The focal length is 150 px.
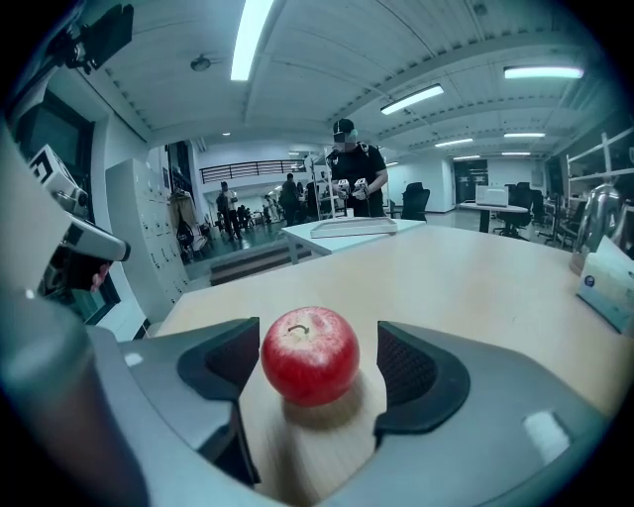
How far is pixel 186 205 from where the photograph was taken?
246.2 centimetres

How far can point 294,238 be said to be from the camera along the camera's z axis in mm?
855

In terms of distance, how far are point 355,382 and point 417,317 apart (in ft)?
0.389

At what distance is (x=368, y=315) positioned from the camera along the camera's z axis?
0.194 m

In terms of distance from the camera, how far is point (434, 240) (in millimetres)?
425

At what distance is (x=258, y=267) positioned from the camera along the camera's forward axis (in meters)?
2.270

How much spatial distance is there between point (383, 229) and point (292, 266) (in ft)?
1.298

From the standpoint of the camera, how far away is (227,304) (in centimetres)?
26.1

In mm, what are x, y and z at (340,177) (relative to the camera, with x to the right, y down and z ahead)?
(207, -649, 1283)

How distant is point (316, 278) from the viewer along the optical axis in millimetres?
323

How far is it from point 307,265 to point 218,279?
226.4cm

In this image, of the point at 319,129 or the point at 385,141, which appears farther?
the point at 385,141

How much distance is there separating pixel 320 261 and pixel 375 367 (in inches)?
12.08

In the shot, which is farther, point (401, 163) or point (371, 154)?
point (401, 163)

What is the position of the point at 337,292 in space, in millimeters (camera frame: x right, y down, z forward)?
(35, 79, 260)

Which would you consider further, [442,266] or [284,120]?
[284,120]

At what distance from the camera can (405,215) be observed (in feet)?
7.575

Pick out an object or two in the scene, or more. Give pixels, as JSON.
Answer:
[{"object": "apple", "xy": [309, 355]}]
